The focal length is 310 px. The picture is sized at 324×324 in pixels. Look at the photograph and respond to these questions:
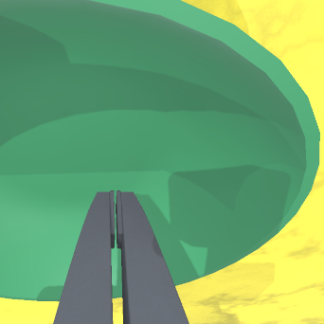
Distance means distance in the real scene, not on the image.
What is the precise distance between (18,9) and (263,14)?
63 millimetres

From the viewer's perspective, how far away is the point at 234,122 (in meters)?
0.093

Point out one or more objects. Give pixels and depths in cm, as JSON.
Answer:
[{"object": "bowl", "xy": [44, 127], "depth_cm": 9.8}]

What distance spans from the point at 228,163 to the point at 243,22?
4.4 cm

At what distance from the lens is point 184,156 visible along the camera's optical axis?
11.6cm

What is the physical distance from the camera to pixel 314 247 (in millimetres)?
213

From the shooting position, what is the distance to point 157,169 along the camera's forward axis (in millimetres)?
123

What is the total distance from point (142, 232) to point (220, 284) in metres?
0.181

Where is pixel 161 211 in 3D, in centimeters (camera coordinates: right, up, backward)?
(-0.1, -2.2, -13.6)

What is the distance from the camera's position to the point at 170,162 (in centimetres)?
12.1

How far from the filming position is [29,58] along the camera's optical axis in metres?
0.077

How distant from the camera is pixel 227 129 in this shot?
9.8 cm

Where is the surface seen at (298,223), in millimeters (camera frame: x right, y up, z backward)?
(73, -34, -184)

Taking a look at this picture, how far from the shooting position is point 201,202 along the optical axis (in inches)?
4.99
